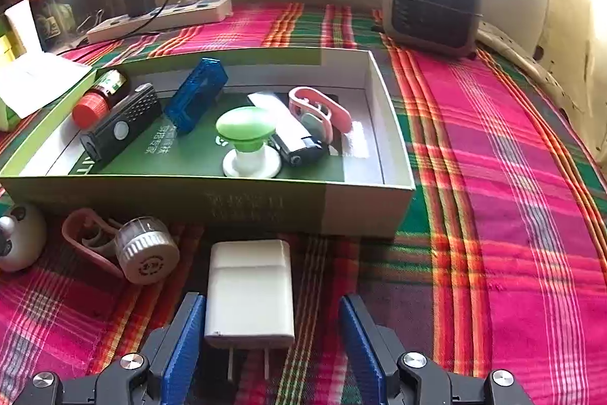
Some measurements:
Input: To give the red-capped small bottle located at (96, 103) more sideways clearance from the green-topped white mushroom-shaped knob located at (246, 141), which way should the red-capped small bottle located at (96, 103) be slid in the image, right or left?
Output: left
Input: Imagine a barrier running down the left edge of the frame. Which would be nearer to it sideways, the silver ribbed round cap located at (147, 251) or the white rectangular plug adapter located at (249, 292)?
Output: the silver ribbed round cap
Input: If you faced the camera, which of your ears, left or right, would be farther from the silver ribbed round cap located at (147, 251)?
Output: left
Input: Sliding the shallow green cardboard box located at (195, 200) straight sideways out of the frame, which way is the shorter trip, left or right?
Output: left
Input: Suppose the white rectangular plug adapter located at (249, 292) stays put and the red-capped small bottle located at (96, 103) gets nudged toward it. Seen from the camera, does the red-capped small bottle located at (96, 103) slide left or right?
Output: right
